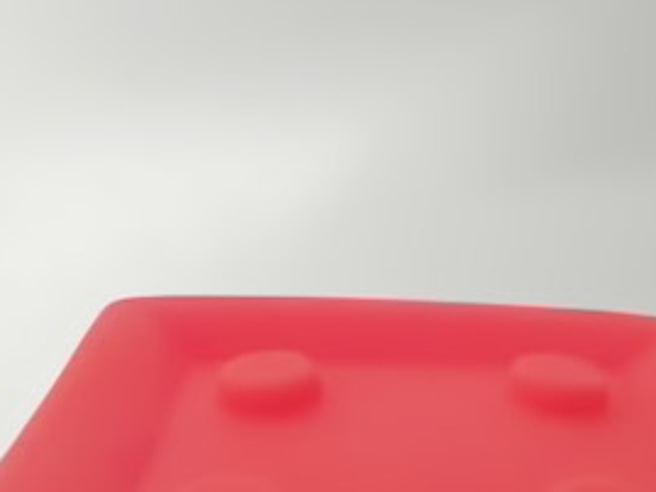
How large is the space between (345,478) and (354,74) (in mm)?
161

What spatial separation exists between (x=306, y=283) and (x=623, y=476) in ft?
0.541

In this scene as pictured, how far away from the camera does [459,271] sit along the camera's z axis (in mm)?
240

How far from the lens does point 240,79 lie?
23.4 centimetres

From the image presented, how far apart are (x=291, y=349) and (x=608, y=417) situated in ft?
0.084

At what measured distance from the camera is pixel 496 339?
99 mm

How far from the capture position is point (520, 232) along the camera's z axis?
23.7 centimetres

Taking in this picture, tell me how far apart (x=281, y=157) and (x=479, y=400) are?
15.1cm

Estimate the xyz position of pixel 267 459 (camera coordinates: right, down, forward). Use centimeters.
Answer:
(-0.4, 1.4, 8.1)

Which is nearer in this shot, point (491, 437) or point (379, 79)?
point (491, 437)

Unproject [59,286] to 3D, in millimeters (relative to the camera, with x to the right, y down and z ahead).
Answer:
(-52, 8, 247)

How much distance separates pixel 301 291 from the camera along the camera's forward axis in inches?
9.56

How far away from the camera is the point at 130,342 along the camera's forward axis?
0.315 feet

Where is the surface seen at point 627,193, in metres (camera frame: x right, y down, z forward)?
(0.057, -0.010, 0.234)

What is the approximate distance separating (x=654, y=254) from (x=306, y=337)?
15.2 centimetres

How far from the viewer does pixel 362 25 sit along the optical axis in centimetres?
23.0

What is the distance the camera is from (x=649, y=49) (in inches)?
8.94

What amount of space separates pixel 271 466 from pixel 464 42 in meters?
0.161

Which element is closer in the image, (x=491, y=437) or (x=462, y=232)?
(x=491, y=437)

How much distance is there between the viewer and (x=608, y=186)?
233mm

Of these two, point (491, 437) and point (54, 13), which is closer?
point (491, 437)
